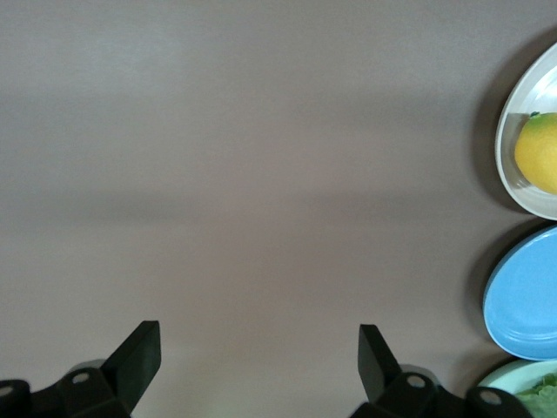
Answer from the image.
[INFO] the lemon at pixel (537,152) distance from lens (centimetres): 30.9
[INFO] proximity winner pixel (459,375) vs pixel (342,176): pixel (342,176)
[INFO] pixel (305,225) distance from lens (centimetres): 38.4
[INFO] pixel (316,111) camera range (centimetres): 33.9
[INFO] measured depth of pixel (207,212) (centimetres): 37.7
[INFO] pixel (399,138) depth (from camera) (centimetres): 34.9
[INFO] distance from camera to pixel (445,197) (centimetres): 37.4
